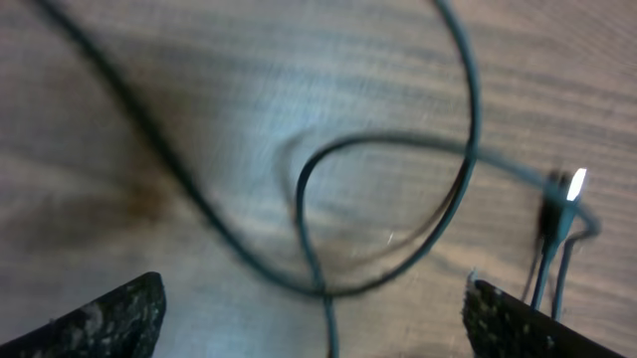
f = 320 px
What is the Euclidean distance between point (188, 150) and point (102, 86)?
Options: 36 millimeters | 75 millimeters
36 millimeters
For my depth test, please say which of point (102, 86) and point (607, 194) is the farther object.
Options: point (102, 86) | point (607, 194)
point (607, 194)
Tell me the distance from the viewpoint to point (204, 317).
Options: 238 millimeters | 71 millimeters | 130 millimeters | 433 millimeters
130 millimeters
Find the distance between point (251, 280) and the camera.
Options: 135 millimeters | 63 millimeters
135 millimeters
What's the length of the vector from point (204, 317) to point (178, 125)?
Options: 419 millimeters | 77 millimeters | 135 millimeters | 238 millimeters
77 millimeters
Can you tell how far point (188, 150) is from the camera?
Options: 233 millimeters | 64 millimeters | 442 millimeters | 122 millimeters
122 millimeters
Between point (580, 283) and point (178, 125), which is at greater depth?
Options: point (178, 125) | point (580, 283)
point (580, 283)
